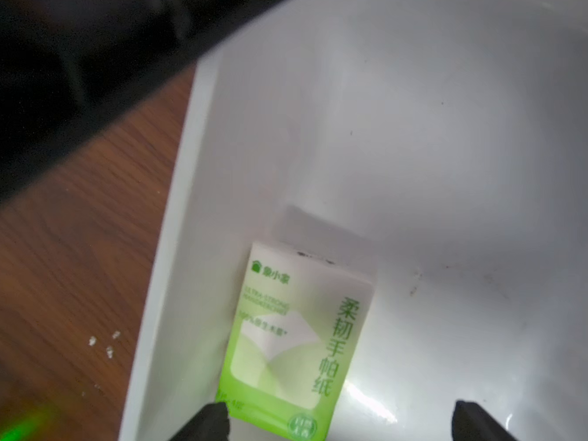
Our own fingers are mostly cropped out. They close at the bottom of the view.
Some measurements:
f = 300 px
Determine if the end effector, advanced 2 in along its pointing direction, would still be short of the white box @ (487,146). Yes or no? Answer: Yes
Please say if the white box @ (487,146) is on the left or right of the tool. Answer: Right
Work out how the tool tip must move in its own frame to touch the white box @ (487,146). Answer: Right: 2.6 in / up: 2.7 in / forward: 3.0 in
